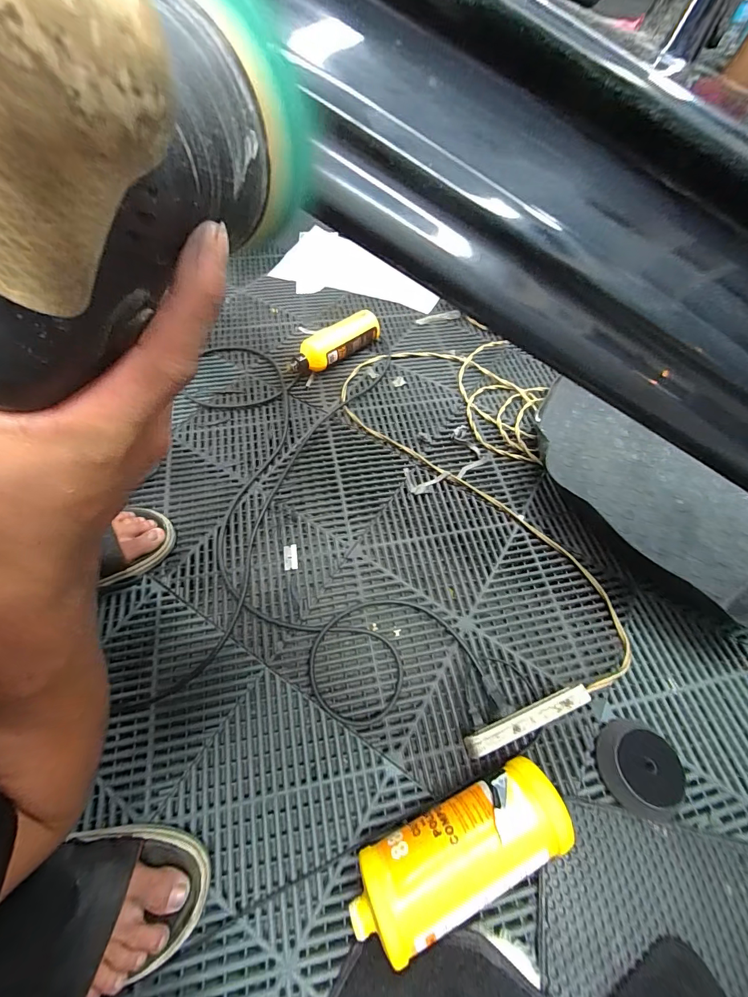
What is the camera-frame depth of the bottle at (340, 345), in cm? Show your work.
Opposite edges: (289, 367), (378, 319)
Physical span across the view ≈ 20.3 cm
Apparent span = √((378 − 289)² + (367 − 319)²) = 101 px
Focal length ≈ 390 px
Depth = focal length × physical span ÷ apparent span = 390 × 20.3 ÷ 101 = 78.4 cm
